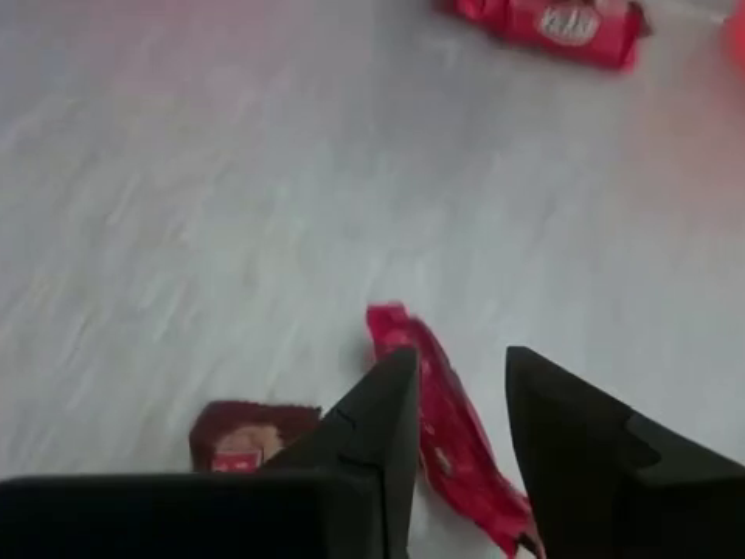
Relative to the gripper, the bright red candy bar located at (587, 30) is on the right.
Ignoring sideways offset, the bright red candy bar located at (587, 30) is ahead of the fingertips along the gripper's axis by 21.1 centimeters.
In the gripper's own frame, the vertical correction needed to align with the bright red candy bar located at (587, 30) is 8.9 centimeters up.
